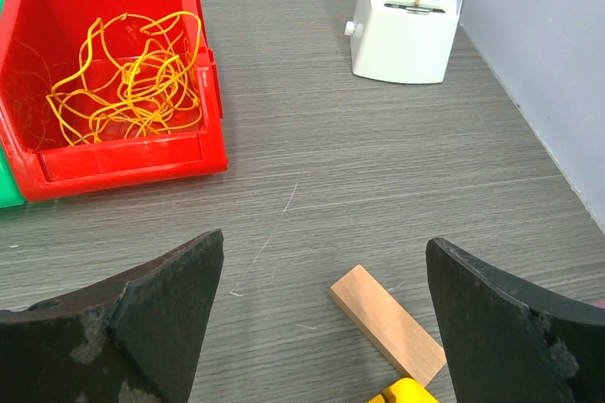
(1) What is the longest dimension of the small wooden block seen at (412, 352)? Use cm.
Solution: 7.4 centimeters
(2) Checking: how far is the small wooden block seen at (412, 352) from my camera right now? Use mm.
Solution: 203 millimeters
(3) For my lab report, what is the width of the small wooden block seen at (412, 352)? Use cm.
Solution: 2.7 centimeters
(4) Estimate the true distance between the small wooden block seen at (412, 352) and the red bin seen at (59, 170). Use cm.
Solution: 23.4 centimeters
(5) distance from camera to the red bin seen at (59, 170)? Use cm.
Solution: 21.7 centimeters
